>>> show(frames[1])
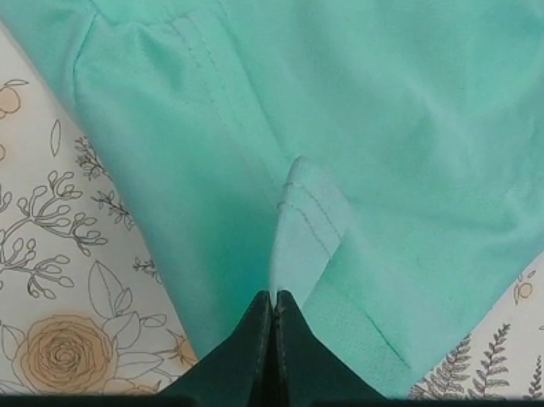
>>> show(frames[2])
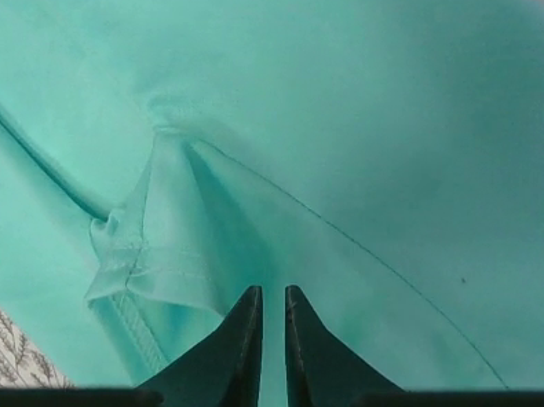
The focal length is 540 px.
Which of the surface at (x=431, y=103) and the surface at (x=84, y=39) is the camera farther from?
surface at (x=84, y=39)
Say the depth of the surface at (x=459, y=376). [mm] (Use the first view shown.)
266
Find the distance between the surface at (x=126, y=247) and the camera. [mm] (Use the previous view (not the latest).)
224
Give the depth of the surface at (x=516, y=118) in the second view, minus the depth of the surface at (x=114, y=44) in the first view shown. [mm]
-48
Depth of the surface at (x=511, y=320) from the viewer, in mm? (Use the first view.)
266
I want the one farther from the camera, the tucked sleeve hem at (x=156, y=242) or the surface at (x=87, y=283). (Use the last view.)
surface at (x=87, y=283)
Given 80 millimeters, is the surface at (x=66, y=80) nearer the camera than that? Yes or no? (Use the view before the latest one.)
no
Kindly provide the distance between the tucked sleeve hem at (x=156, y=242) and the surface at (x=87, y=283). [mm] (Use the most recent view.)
83
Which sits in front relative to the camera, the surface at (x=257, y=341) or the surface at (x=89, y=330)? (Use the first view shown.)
surface at (x=257, y=341)
